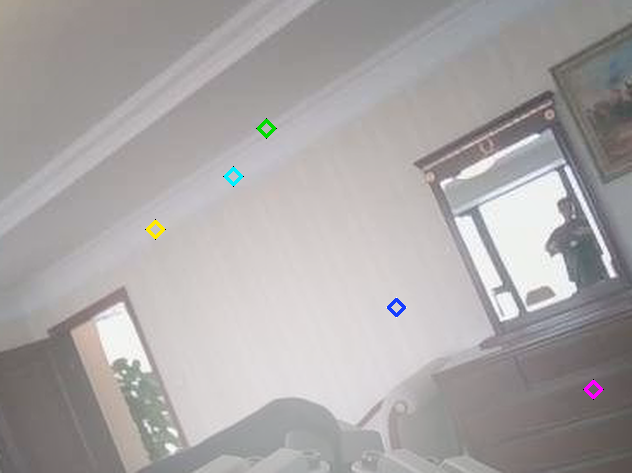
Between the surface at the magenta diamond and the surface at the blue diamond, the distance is 1.18 m.
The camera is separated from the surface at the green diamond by 3.87 m.
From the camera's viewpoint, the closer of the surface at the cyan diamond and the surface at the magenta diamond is the surface at the magenta diamond.
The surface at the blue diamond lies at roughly 3.71 m from the camera.
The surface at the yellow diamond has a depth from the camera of 4.45 m.
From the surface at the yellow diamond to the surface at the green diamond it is 1.12 m.
